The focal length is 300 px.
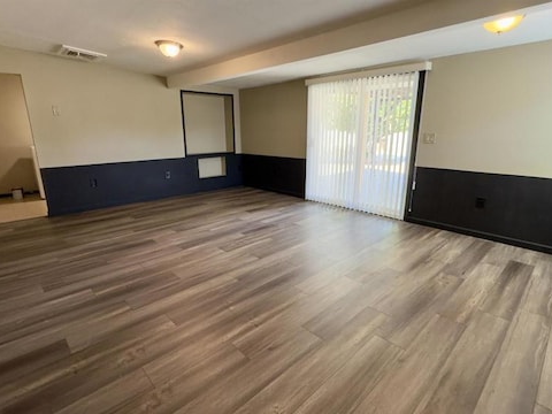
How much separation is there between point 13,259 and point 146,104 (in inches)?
135

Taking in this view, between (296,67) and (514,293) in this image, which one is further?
(296,67)

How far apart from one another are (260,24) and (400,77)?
2239 millimetres

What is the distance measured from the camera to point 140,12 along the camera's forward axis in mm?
2662

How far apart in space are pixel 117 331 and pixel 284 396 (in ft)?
4.05

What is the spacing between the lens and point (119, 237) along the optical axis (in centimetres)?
382

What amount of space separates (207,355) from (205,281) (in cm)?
95

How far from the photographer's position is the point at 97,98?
193 inches

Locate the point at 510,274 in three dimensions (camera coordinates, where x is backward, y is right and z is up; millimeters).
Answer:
(-2869, 2239, -644)

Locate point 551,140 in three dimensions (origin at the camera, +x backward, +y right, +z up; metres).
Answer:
(-3.18, 2.91, 0.70)

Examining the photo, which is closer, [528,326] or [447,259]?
[528,326]

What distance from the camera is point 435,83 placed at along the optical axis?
3872 millimetres

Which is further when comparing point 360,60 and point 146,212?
point 146,212

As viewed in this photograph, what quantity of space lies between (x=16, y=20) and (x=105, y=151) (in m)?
2.40

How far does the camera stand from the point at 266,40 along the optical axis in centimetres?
339

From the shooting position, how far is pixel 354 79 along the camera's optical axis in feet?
15.2

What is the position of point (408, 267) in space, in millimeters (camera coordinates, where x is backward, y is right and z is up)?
(-2986, 1327, -604)

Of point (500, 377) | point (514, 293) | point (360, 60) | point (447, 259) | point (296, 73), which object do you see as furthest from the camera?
point (296, 73)

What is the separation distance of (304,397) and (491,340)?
1.35 m

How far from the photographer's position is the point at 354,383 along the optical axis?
1.63 metres

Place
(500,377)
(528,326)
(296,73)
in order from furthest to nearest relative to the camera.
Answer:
(296,73) → (528,326) → (500,377)

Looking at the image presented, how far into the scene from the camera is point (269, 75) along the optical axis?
4932mm

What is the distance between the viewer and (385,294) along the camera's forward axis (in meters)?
2.49
